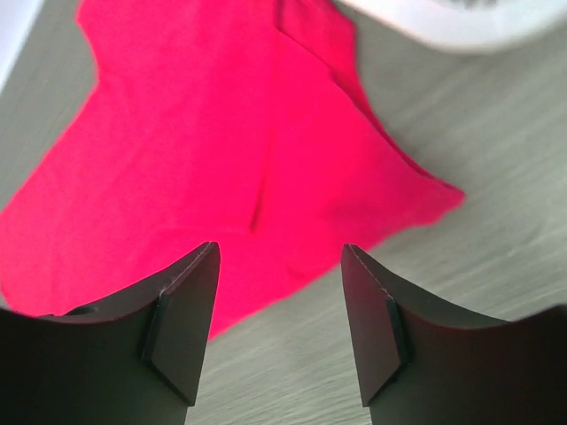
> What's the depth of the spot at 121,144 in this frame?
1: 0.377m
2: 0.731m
1
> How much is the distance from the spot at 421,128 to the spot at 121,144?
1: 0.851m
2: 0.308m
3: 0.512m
2
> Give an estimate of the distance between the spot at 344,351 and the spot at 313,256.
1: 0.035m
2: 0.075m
2
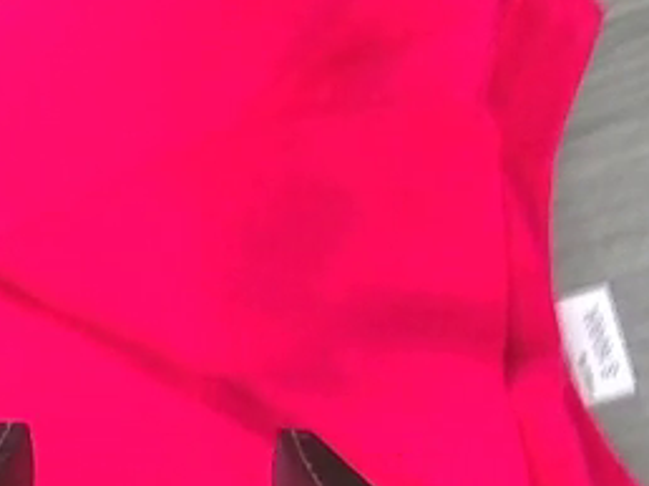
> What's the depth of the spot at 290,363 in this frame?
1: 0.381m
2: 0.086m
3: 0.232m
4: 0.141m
3
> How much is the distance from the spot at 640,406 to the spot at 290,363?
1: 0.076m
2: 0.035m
1
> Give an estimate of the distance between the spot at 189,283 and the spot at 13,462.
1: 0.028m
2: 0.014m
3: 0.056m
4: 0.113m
4
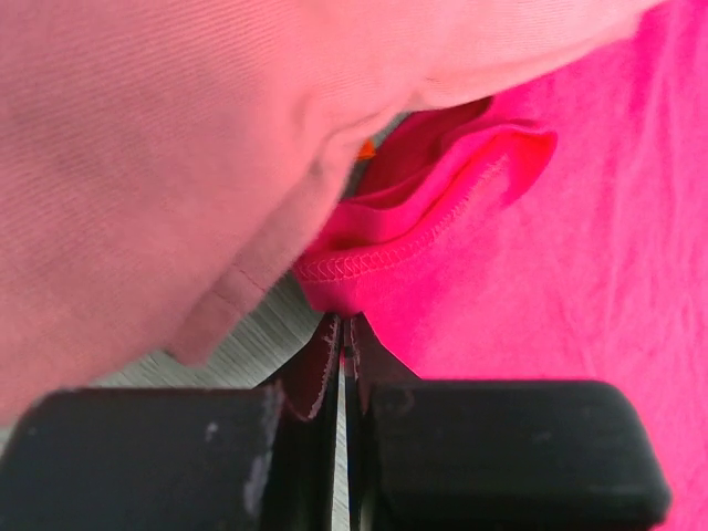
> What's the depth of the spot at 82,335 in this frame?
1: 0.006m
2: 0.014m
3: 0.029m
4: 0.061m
4
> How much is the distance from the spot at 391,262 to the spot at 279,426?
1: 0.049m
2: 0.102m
2
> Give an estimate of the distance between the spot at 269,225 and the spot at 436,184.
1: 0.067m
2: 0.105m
1
